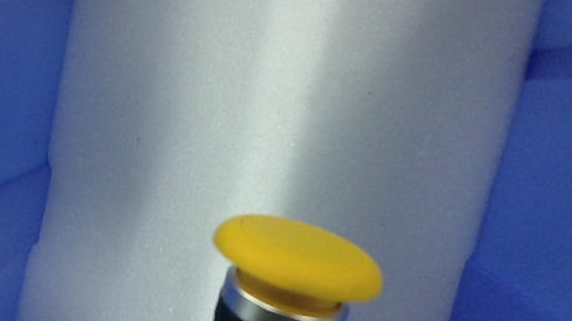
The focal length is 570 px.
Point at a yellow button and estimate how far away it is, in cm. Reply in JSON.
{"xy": [295, 267], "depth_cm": 13.0}
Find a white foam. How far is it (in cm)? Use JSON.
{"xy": [295, 47], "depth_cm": 22.1}
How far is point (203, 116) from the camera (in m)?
0.226
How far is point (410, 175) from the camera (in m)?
0.225
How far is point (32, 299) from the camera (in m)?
0.238
